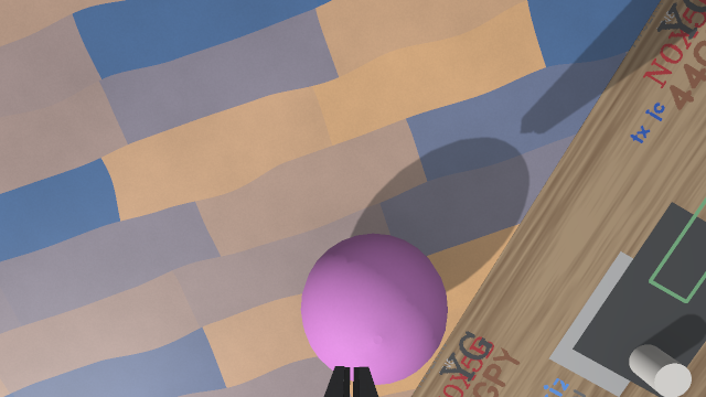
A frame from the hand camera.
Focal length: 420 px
### For the fingertips, which is closer: the cap or the ball?
1: the cap
2: the ball
2: the ball

### Say the move that gets the fingers lined up with point (x=103, y=61).
1: left 107 mm, up 97 mm
2: left 107 mm, down 97 mm
3: right 107 mm, up 97 mm
4: right 107 mm, down 97 mm
1: left 107 mm, up 97 mm

### distance from camera to point (x=699, y=256)?
1: 402 mm
2: 190 mm
3: 1794 mm
4: 849 mm
2: 190 mm

### Estimate how far from the lens point (x=103, y=61) is.
1: 180 mm
2: 332 mm
3: 612 mm
1: 180 mm

### Camera view: point (x=28, y=44) left or right of the gripper?
1: left
2: right
1: left

### Does point (x=699, y=256) appear on the right-hand side relative to the gripper?
1: Yes
2: No
1: Yes

### how far in front of the tool tip is point (x=28, y=44), along the approach
1: 79 mm
2: 126 mm
3: 50 mm
1: 79 mm

